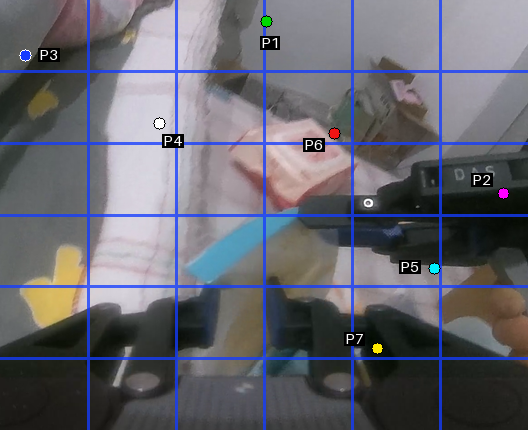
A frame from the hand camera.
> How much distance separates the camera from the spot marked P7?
8.1 cm
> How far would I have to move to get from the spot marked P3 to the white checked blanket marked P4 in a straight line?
16.3 cm
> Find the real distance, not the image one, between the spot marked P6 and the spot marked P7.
179.1 cm
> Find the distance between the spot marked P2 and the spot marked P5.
41.7 cm
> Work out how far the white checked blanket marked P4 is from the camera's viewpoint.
31.8 cm
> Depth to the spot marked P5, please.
49.6 cm
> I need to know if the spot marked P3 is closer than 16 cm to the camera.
no
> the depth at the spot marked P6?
177.2 cm
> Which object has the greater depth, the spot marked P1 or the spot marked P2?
the spot marked P1
